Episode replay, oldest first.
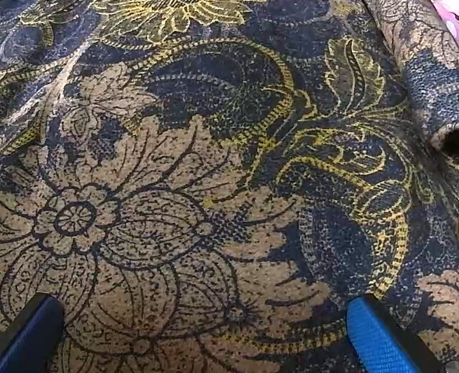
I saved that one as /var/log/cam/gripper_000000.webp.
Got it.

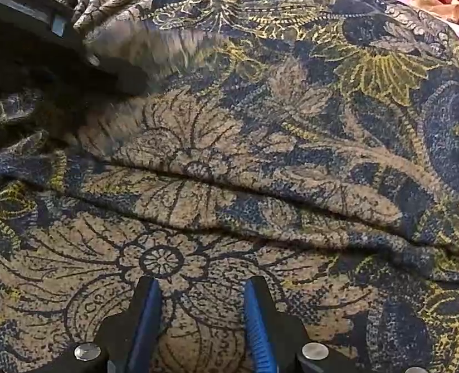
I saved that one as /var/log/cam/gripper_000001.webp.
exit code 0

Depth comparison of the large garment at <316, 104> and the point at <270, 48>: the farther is the point at <270, 48>.
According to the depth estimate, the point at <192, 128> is 16.8 centimeters from the camera.
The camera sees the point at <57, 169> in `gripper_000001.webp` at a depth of 15.3 centimeters.
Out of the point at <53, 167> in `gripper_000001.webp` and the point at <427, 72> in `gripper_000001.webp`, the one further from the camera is the point at <427, 72> in `gripper_000001.webp`.
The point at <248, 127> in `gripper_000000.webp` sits 14.1 centimeters from the camera.
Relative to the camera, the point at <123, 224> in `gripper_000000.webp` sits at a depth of 11.6 centimeters.
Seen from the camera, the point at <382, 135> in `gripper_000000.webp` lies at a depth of 14.3 centimeters.
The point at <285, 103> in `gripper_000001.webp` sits 17.6 centimeters from the camera.
